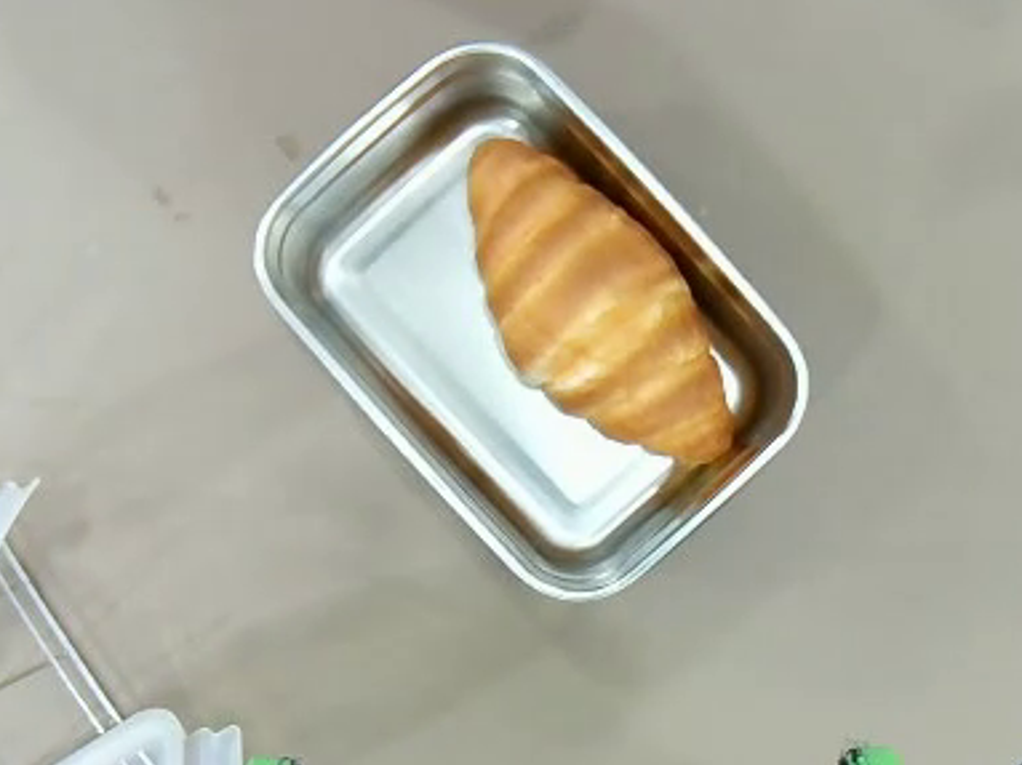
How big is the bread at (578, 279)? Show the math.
True span ≈ 12.8 cm
Edge pixels: (516, 143), (657, 451)
Span in the image = √((657 - 516)² + (451 - 143)²) = 339 px
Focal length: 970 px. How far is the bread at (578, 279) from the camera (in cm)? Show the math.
Distance = focal length × true span / span in the image = 970 × 12.8 / 339 = 36.6 cm
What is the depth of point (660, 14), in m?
0.367
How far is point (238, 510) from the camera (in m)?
0.388
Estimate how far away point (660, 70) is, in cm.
36.9
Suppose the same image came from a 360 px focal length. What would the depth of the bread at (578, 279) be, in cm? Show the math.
Distance = focal length × true span / span in the image = 360 × 12.8 / 339 = 13.6 cm
